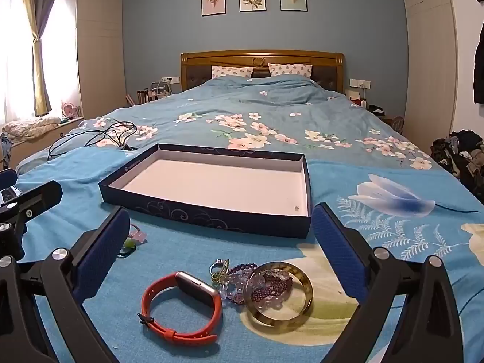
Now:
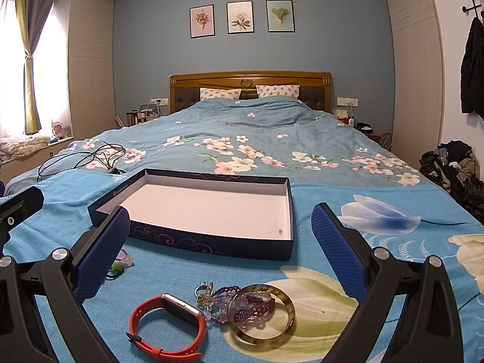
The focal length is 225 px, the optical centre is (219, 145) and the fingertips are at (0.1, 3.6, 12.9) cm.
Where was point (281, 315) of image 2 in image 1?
[299, 294]
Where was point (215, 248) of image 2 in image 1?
[231, 224]
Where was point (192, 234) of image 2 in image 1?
[207, 208]
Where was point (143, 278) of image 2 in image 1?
[156, 255]
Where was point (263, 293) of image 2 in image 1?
[281, 272]
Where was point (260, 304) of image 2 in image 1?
[278, 283]
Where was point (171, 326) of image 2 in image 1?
[185, 306]
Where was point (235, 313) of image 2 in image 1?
[252, 292]
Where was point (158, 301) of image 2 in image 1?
[172, 279]
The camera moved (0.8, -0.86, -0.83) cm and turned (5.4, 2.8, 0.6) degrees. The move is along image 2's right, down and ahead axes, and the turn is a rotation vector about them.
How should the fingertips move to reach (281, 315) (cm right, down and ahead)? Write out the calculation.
In image 1: (299, 294)
Lens distortion: too large to triangulate
Depth by eye ≈ 15.8 cm
Right of the camera ≈ 5.8 cm
Down from the camera ≈ 15.7 cm
Offset = (right, down, depth) - fingertips = (5.8, 15.7, 15.8) - (0.1, 3.6, 12.9) = (5.7, 12.1, 2.9) cm
If I closed now, would that point be between the fingertips? no
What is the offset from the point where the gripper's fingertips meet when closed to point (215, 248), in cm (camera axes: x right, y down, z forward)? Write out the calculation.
In image 1: (231, 224)
Lens distortion: small
Without the rotation = (231, 224) rotated by (-5.4, -2.8, -0.6) degrees = (221, 248)
Parallax in x = 221 - 215 = 6 px, too small to triangulate
Depth by eye ≈ 25.3 cm
Right of the camera ≈ -0.5 cm
Down from the camera ≈ 12.5 cm
Offset = (right, down, depth) - fingertips = (-0.5, 12.5, 25.3) - (0.1, 3.6, 12.9) = (-0.6, 8.9, 12.4) cm
If I closed now, would that point be between the fingertips? no
